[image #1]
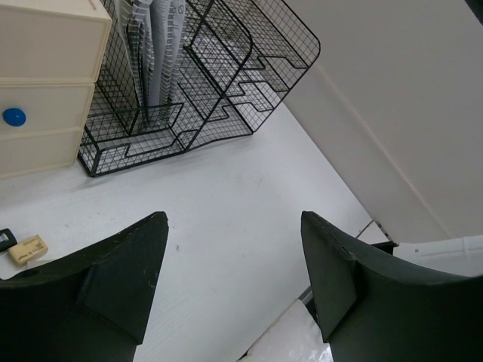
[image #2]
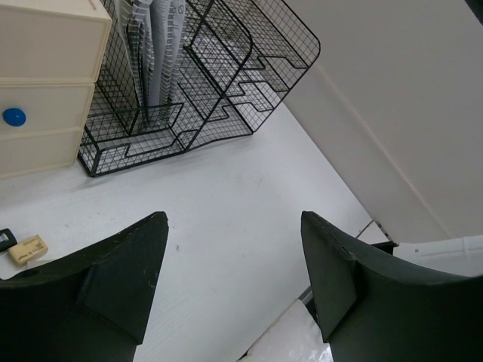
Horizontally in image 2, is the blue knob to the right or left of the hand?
left

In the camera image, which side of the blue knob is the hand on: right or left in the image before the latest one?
right

